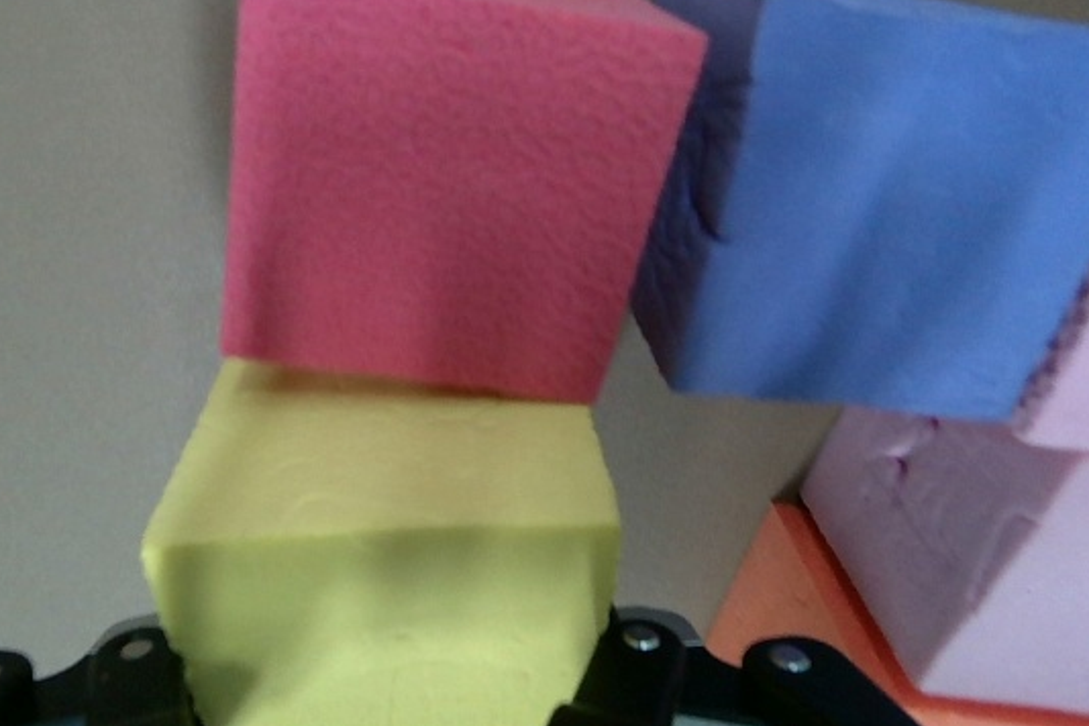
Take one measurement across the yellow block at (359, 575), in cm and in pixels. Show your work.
Real size ≈ 6.1 cm
Edge pixels: (143, 546), (606, 608)
Apparent size = √((606 − 143)² + (608 − 546)²) = 467 px
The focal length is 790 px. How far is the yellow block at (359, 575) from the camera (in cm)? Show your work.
Depth = focal length × real size / apparent size = 790 × 6.1 / 467 = 10.3 cm
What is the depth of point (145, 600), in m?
0.225
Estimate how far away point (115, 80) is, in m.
0.160
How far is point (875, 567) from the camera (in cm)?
18.1
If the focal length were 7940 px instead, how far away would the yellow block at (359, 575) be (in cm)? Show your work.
Depth = focal length × real size / apparent size = 7940 × 6.1 / 467 = 103.7 cm
